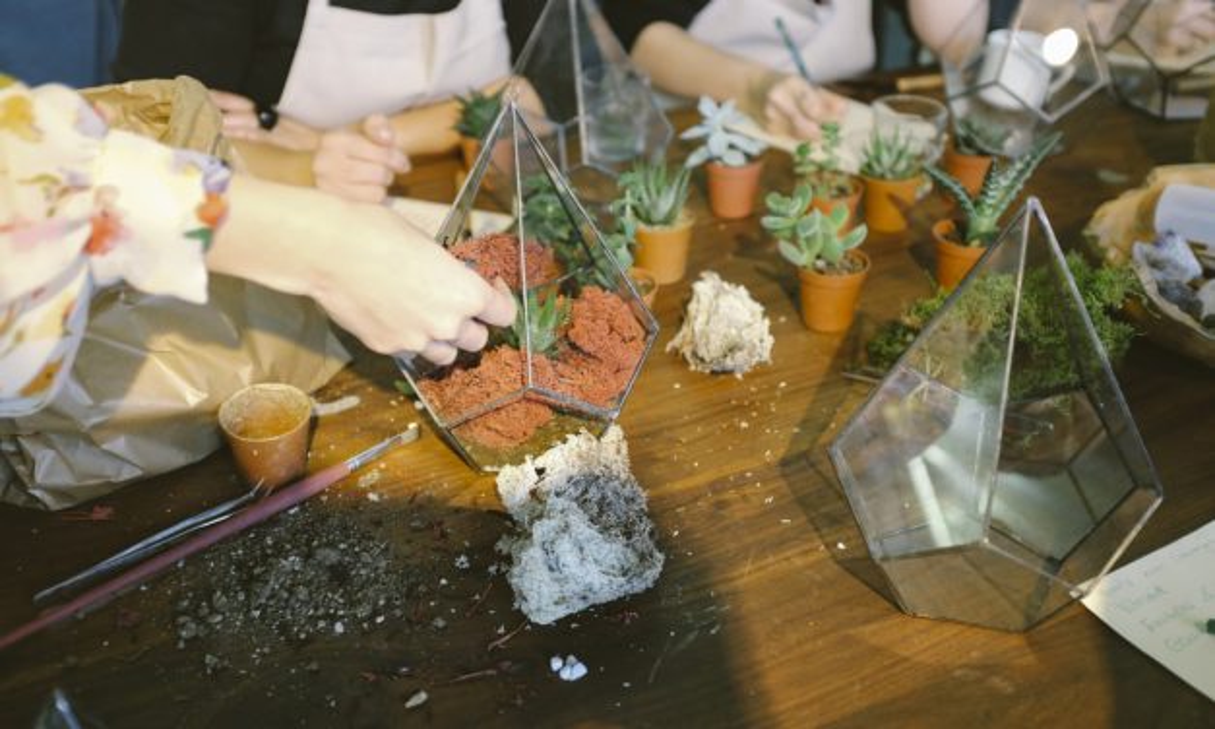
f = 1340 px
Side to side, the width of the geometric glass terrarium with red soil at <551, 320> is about 0.201 meters.
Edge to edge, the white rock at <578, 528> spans 0.097 meters.
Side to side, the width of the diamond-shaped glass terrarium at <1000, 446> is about 0.164 meters.
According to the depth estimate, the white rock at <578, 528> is 0.705 meters from the camera.
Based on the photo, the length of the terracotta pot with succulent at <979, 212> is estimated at 0.132 meters.
